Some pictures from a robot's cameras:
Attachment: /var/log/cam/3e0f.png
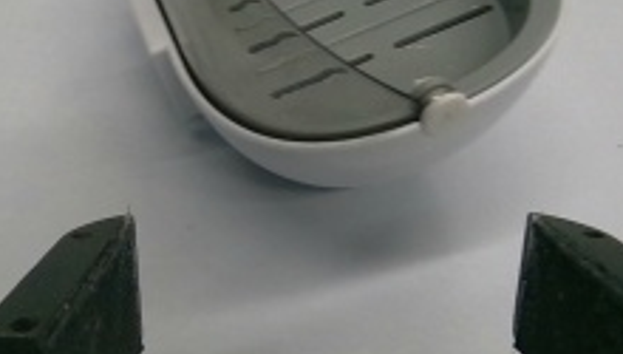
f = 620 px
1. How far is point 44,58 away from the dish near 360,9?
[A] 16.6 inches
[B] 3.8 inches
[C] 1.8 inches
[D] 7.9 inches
[B]
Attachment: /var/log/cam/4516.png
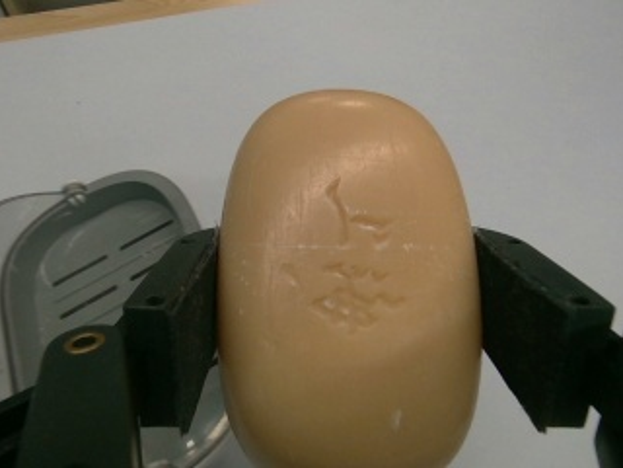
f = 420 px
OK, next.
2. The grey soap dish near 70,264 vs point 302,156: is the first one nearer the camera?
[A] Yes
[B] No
[B]
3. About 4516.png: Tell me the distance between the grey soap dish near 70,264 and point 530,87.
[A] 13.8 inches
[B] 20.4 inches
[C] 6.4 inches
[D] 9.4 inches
[A]
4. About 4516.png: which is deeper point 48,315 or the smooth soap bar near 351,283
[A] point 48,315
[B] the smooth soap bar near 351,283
[A]
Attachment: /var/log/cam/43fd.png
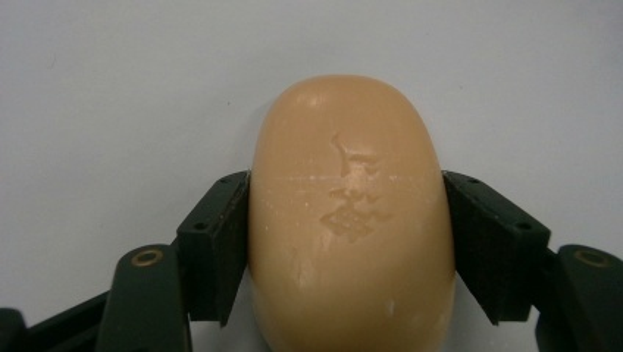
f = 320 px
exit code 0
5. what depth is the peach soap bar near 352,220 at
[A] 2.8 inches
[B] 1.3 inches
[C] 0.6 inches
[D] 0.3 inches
[A]
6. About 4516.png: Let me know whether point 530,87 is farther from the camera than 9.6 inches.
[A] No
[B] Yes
[B]
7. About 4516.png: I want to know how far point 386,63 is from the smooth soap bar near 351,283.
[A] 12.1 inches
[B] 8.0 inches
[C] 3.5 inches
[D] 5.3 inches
[A]
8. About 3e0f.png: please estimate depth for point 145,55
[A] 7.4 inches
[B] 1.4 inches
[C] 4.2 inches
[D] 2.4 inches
[A]
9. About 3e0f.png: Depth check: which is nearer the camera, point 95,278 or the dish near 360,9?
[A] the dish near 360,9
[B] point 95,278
[B]
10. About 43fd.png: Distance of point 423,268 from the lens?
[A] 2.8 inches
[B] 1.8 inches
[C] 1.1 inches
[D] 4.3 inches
[A]
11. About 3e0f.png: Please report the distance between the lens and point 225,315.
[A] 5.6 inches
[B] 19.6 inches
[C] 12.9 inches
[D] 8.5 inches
[A]
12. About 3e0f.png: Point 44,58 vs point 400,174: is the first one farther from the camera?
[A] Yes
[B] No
[A]
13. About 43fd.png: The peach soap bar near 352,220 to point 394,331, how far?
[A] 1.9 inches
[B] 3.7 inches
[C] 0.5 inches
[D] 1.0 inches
[D]
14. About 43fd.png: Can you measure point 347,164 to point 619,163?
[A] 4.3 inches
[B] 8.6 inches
[A]
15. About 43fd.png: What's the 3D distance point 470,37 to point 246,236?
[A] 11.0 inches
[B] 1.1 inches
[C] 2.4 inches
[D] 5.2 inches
[D]
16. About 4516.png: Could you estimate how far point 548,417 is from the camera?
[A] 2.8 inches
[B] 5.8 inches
[A]
